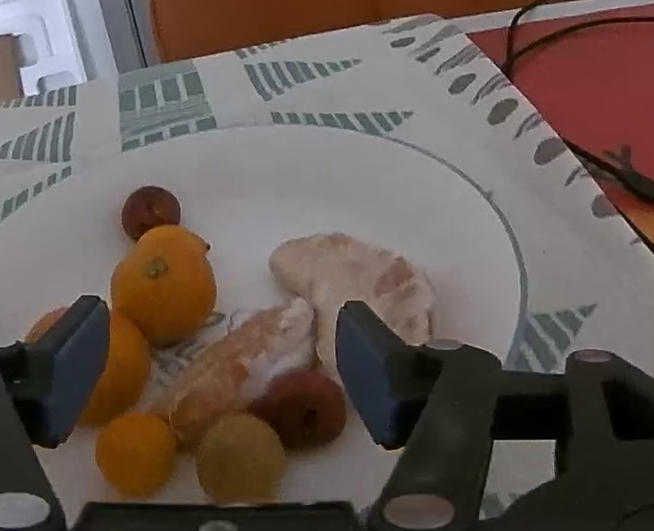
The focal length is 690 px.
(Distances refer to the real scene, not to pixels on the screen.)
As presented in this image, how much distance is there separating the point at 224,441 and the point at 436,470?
0.425 feet

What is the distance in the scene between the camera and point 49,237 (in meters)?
0.271

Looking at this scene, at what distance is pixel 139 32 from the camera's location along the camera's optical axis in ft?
5.189

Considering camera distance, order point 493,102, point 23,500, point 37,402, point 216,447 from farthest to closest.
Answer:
1. point 493,102
2. point 216,447
3. point 37,402
4. point 23,500

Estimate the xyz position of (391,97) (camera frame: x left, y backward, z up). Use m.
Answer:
(-0.038, -0.387, 0.095)

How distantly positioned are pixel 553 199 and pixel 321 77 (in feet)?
0.631

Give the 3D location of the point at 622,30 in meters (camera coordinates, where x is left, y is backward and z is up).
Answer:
(-0.216, -0.443, 0.156)

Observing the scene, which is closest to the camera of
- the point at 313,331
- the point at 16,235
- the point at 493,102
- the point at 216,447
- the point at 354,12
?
the point at 216,447

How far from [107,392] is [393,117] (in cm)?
22.4

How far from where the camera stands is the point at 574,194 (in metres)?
0.277

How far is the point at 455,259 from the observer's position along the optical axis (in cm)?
23.6

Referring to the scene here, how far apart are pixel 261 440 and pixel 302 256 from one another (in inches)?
3.41

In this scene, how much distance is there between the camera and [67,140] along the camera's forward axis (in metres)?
0.391

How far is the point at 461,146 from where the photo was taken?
0.335 metres

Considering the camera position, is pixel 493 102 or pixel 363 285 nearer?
pixel 363 285

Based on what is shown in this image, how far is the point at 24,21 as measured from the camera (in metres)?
1.480

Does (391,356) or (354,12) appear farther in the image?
(354,12)

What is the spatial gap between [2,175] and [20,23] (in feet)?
4.413

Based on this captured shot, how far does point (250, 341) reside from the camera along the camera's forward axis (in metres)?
0.222

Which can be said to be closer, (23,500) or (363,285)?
(23,500)

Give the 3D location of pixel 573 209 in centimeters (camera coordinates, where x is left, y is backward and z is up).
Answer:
(-10.2, -27.3, 2.0)

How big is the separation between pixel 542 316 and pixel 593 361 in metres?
0.159

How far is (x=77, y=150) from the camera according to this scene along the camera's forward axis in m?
0.379
